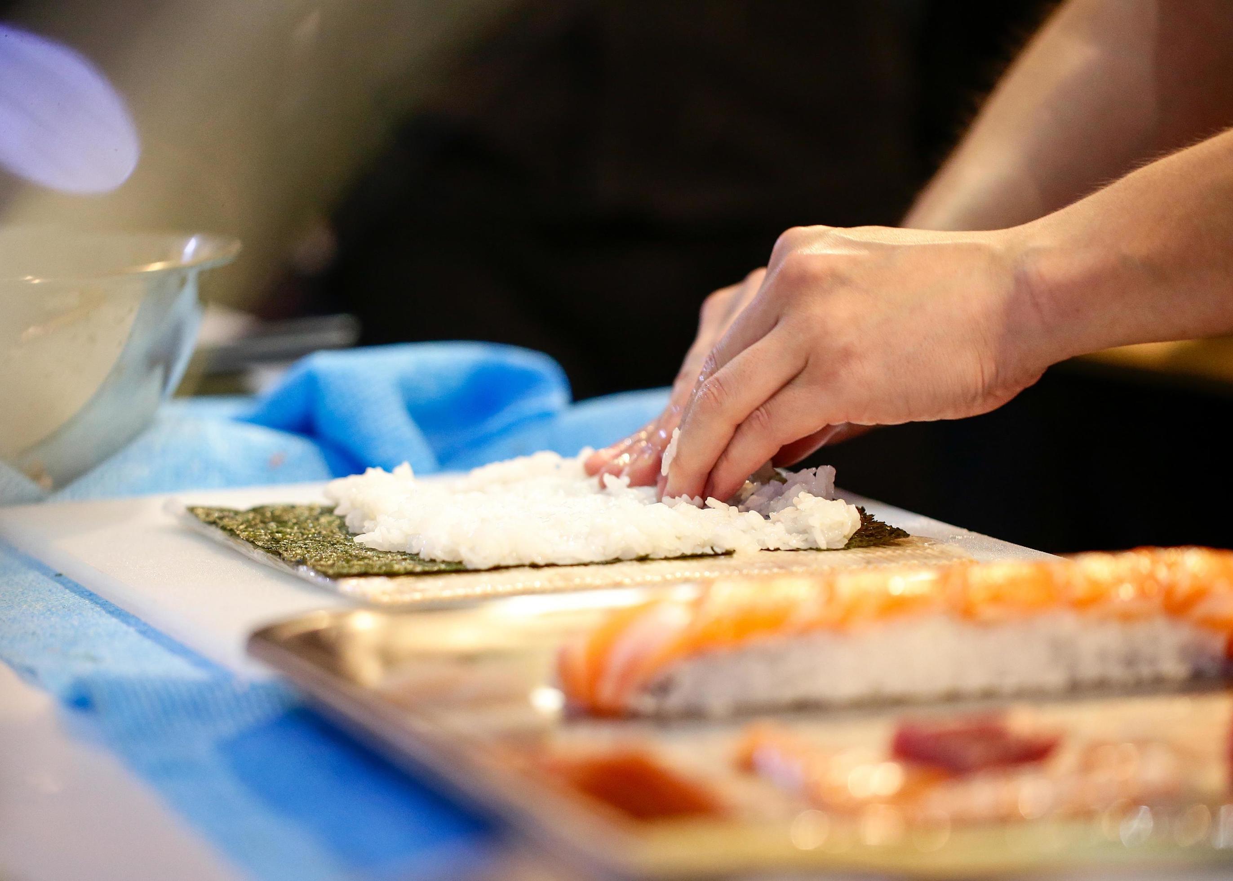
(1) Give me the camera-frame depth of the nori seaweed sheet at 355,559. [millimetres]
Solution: Its depth is about 486mm.
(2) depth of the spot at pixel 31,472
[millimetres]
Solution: It's roughly 598mm from the lens.
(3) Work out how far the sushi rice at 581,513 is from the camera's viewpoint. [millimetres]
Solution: Close to 504mm.
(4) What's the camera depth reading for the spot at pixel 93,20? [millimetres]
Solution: I'd estimate 694mm.
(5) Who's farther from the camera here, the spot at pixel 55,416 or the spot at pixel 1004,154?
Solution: That would be the spot at pixel 1004,154.
